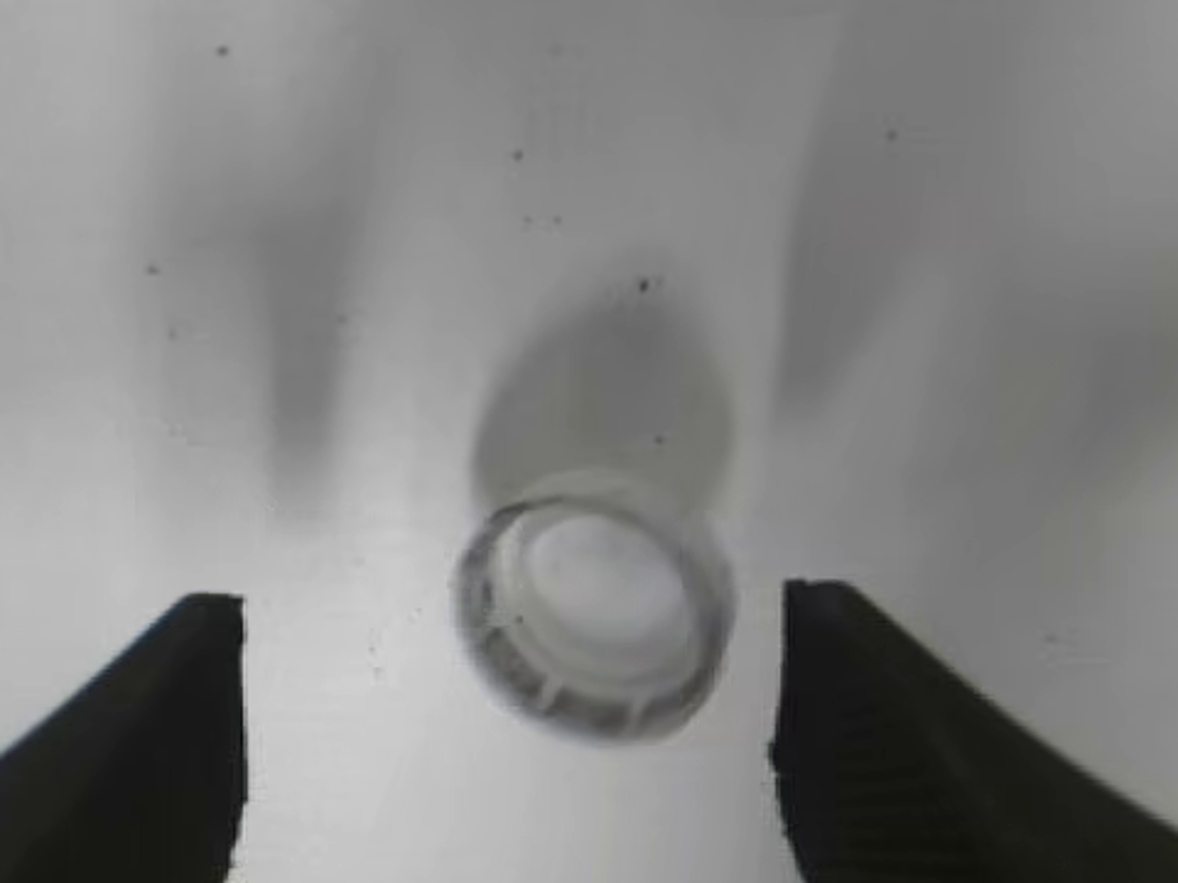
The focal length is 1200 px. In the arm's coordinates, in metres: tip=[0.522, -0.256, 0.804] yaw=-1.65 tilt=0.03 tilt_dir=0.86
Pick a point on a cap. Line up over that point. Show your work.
Cap: pixel (595, 609)
Spot straight below the gripper: (517, 567)
Offset right in the image ≈ 0.008 m
Offset up in the image ≈ -0.005 m
Image right, in the arm's axes = (cos(yaw), sin(yaw)) = (cos(-1.65), sin(-1.65)) = (-0.079, -0.997)
Image up, in the arm's axes = (-sin(yaw), cos(yaw)) = (0.997, -0.079)
Move = offset right * image right + offset up * image up = 0.008 * (-0.079, -0.997) + (-0.005) * (0.997, -0.079) = (-0.006, -0.008) m
Target = tip + move = (0.522, -0.256) + (-0.006, -0.008) = (0.516, -0.264) m
Length of the move = sqrt((-0.006)^2 + (-0.008)^2) = 0.010 m
Lined up already (within 0.02 m)? 0.010 < 0.02, so yes
